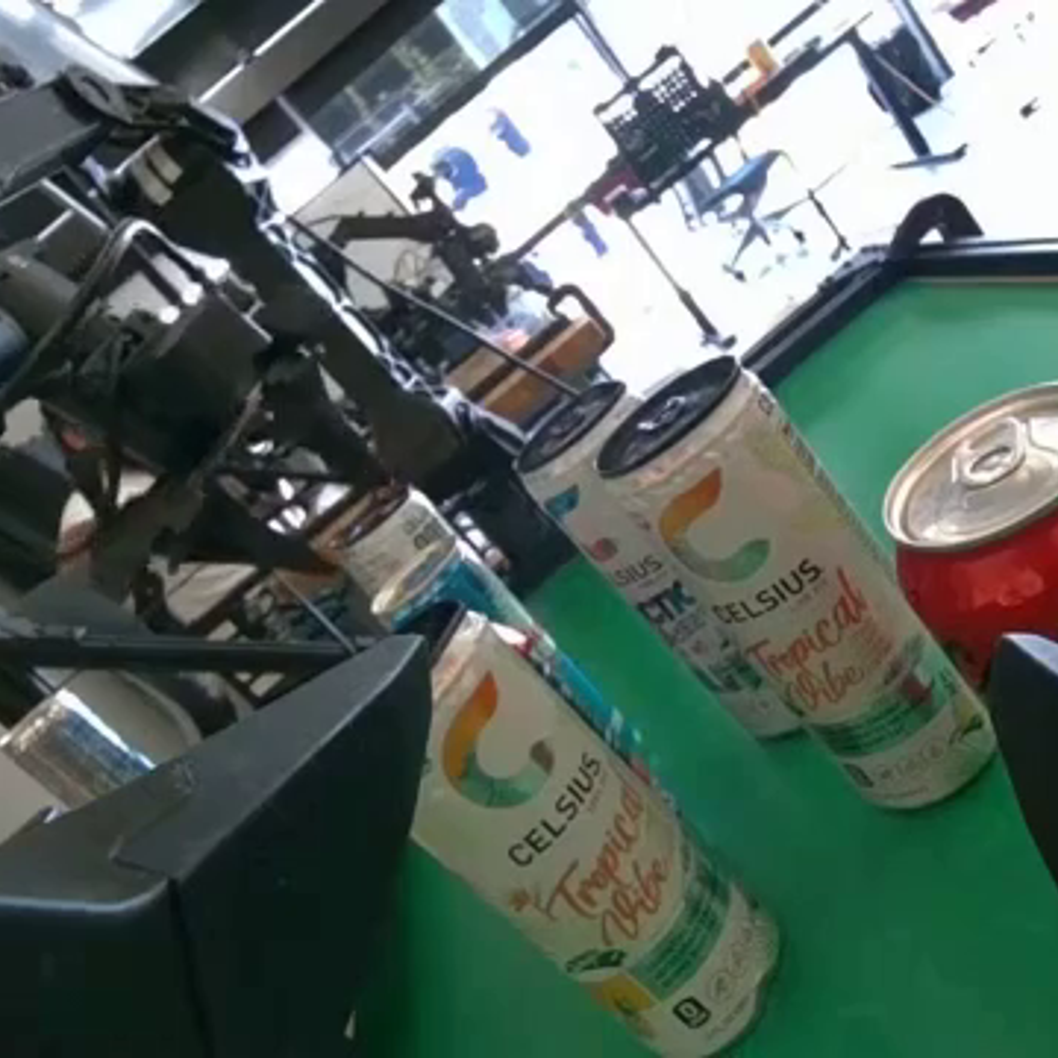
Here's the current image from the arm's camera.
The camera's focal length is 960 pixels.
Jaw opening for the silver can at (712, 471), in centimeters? Around 5.3 cm.
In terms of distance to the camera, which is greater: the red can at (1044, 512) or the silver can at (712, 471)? The silver can.
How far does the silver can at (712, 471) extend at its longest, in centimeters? Around 16.5 cm.
